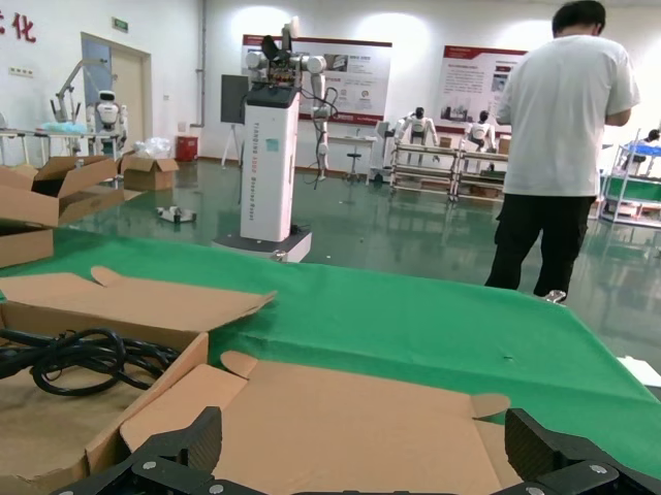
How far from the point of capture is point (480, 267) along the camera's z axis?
3.527m

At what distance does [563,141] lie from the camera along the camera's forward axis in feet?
5.642

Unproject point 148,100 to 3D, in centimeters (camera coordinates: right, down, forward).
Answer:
(-302.1, -245.2, 657.6)

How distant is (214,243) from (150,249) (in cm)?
176.0

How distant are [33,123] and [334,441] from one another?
621.8 centimetres

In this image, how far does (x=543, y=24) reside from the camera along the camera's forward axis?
6049 millimetres

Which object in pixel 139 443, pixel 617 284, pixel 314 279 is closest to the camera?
pixel 139 443

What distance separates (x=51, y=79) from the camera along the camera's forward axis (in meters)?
5.122

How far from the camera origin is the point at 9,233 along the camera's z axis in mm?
683

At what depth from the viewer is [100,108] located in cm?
539.0

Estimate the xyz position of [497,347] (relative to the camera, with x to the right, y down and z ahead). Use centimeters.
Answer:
(22.9, 13.5, 56.0)

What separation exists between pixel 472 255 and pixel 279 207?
6.858 feet

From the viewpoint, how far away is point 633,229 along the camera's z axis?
17.863 ft

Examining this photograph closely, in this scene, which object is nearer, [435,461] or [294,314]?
[435,461]

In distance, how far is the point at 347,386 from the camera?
43.6cm

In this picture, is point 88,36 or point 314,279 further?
point 88,36

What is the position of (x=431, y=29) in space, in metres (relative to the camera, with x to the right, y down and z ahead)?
(1.557, -3.495, 6.348)

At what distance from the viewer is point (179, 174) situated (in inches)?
250.72

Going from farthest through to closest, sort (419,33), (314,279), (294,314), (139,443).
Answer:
(419,33) > (314,279) > (294,314) > (139,443)

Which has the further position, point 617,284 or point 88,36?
point 88,36

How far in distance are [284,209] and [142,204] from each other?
257.3 centimetres

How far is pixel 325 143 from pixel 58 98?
174.47 inches

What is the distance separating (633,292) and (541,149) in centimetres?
226.3
